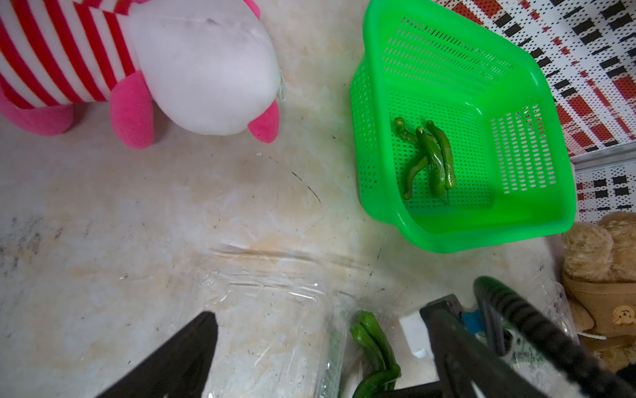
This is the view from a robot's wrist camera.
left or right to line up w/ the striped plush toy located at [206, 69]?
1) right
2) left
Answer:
2
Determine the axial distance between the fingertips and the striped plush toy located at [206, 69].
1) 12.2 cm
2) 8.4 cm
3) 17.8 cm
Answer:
1
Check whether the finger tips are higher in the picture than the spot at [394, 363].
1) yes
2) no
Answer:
1
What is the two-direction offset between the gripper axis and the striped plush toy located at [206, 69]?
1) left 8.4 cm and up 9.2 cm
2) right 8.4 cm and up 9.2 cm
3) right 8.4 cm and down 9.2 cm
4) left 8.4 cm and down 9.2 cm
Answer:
1
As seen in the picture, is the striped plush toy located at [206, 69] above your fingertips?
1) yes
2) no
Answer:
1
